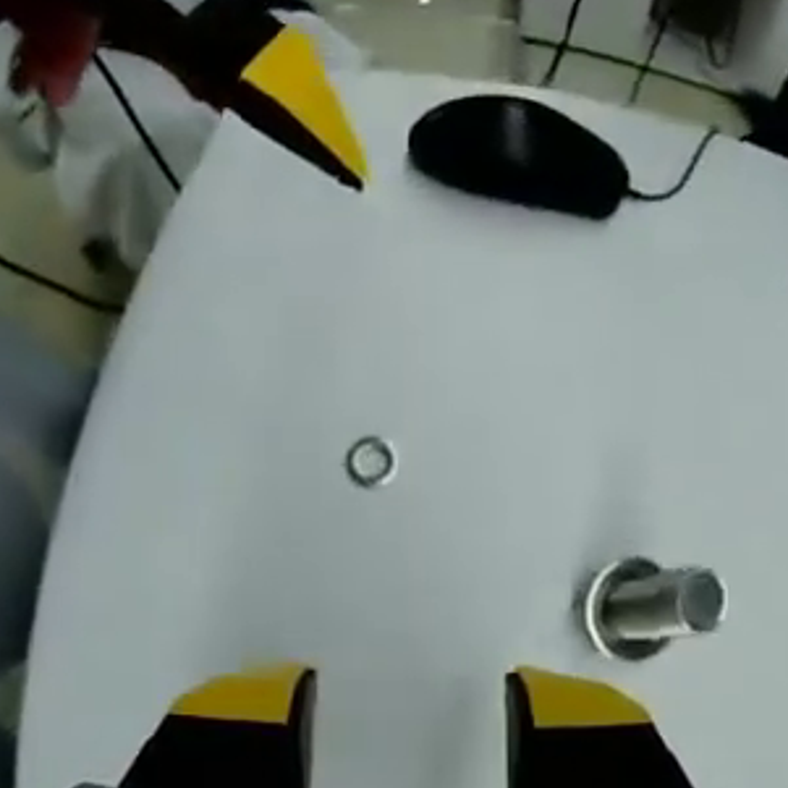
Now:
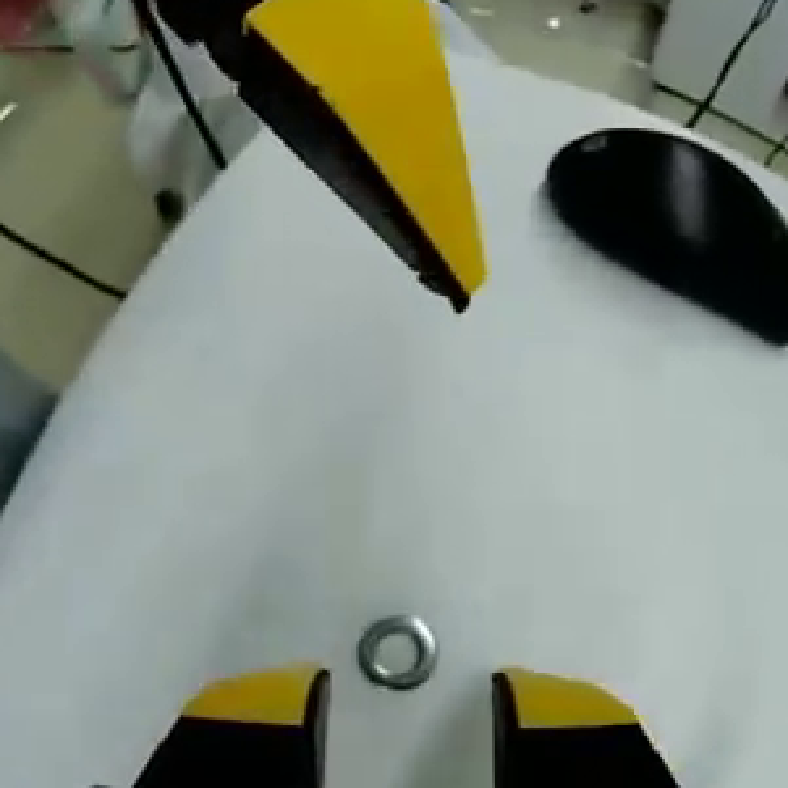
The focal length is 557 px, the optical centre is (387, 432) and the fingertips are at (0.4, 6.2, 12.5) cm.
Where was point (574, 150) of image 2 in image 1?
[423, 123]
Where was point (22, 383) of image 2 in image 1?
[66, 362]
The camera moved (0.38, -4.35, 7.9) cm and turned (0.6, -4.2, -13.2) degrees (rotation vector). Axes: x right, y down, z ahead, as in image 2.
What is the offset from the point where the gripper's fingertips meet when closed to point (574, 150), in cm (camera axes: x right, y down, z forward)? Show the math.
Same point in image 1: (423, 123)
Lens distortion: too large to triangulate
Depth by eye ≈ 16.9 cm
Right of the camera ≈ 6.5 cm
Down from the camera ≈ -9.9 cm
From the fingertips = (right, down, depth) - fingertips = (6.5, -9.9, 16.9) - (0.4, 6.2, 12.5) = (6.1, -16.1, 4.4) cm
Is that point where the fingertips would close? no
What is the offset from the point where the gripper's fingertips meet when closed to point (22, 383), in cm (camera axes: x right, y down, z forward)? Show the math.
Same point in image 1: (66, 362)
Lens distortion: too large to triangulate
Depth by eye ≈ 15.8 cm
Right of the camera ≈ -12.3 cm
Down from the camera ≈ -1.7 cm
From the fingertips = (right, down, depth) - fingertips = (-12.3, -1.7, 15.8) - (0.4, 6.2, 12.5) = (-12.7, -7.9, 3.3) cm
Is that point where the fingertips would close? no
